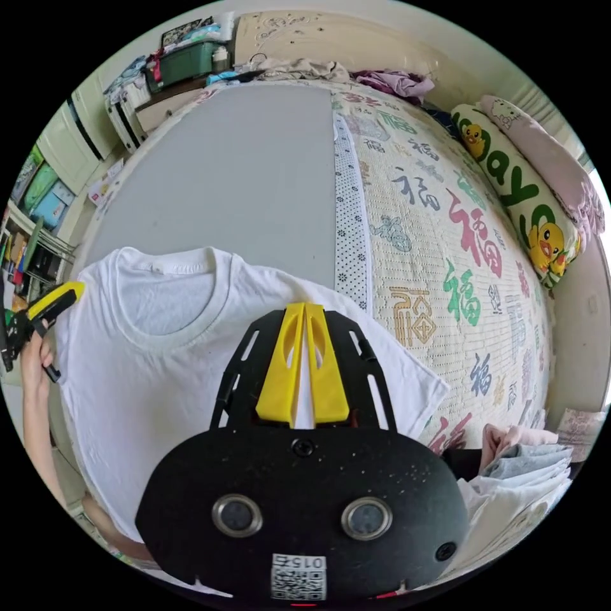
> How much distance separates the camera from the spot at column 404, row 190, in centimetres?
31.0 centimetres, roughly.
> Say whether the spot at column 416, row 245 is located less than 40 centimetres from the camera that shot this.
Yes
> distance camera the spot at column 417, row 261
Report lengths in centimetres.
Around 27.2 centimetres.
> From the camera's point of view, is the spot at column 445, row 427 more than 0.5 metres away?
No
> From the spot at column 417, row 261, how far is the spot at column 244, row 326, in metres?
Around 0.296 metres.
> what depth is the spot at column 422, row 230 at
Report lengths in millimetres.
Approximately 287 millimetres.
